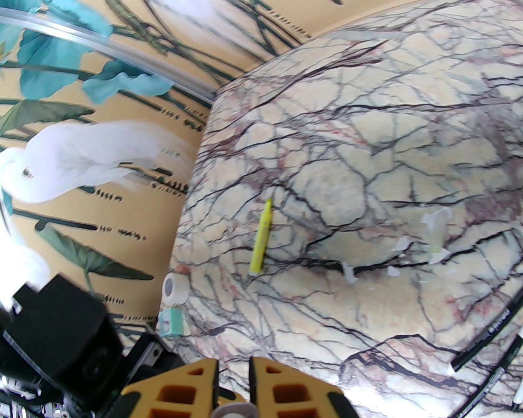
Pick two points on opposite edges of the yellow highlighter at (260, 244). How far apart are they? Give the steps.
Actual size ≈ 12.0 cm
Opposite edges: (254, 273), (270, 198)
Apparent size = √((270 − 254)² + (273 − 198)²) = 77 px
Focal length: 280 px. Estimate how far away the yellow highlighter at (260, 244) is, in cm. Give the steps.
Distance from the camera = focal length × actual size ÷ apparent size = 280 × 12.0 ÷ 77 = 43.6 cm
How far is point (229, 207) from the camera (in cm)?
53.5
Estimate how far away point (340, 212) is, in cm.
33.0
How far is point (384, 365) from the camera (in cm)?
22.0
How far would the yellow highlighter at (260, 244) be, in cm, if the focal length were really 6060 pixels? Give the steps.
Distance from the camera = focal length × actual size ÷ apparent size = 6060 × 12.0 ÷ 77 = 944.4 cm
